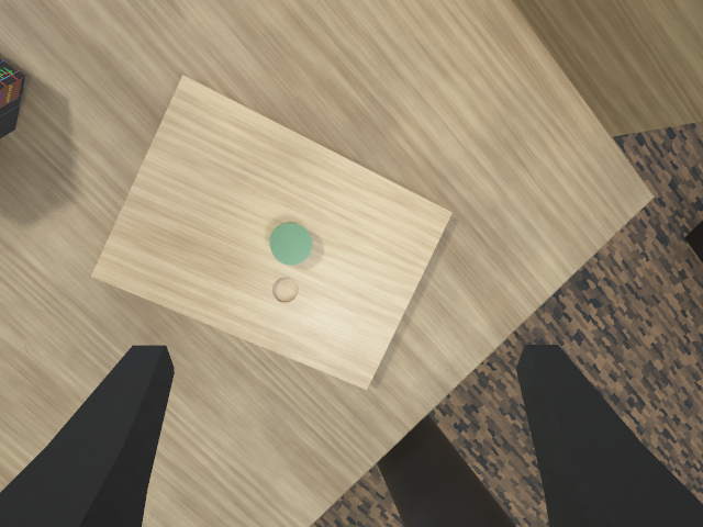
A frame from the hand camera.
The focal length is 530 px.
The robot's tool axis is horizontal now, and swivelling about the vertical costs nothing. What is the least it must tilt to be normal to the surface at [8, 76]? 39°
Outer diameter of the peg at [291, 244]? 2.7 centimeters
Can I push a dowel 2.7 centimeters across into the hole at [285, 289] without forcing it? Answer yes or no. No
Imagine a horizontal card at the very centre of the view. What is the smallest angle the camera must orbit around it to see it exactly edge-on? 78°
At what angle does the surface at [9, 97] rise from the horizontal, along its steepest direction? 90°
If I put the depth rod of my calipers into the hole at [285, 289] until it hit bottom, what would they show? 0.5 centimeters
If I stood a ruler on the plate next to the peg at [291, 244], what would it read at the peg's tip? 1.7 centimeters
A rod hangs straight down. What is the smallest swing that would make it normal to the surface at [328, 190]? 0°
